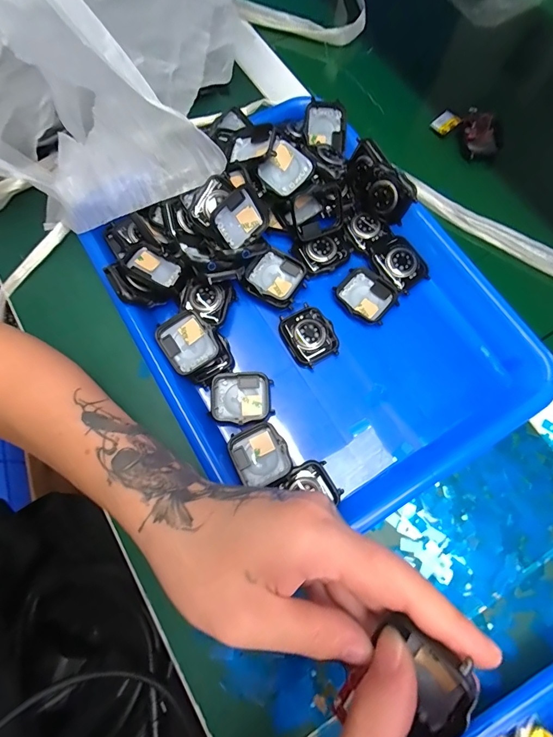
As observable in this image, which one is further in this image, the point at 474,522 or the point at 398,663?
the point at 474,522

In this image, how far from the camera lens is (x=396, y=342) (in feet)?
0.972

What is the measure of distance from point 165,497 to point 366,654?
10.9 centimetres

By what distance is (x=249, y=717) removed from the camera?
9.06 inches

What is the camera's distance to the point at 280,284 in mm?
298

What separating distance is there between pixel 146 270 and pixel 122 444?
0.496 ft

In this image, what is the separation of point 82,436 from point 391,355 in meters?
0.222

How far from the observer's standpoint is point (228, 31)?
32.4 centimetres

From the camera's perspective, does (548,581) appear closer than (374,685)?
No

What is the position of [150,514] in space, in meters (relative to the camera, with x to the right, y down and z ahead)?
(-0.059, 0.068, 0.172)

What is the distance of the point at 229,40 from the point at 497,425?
0.387 metres

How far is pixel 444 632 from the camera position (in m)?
0.136

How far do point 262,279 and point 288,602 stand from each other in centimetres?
22.4

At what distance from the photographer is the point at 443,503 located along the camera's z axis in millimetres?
264

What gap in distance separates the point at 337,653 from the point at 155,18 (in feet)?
1.406

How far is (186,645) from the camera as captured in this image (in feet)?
0.787

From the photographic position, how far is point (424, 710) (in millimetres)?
150

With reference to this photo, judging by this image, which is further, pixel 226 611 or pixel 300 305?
pixel 300 305

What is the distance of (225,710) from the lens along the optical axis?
23.1 centimetres

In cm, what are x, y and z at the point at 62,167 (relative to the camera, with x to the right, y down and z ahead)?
(-15.7, -14.8, 27.2)

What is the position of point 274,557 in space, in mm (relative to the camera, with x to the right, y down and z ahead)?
(-1, 72, 142)
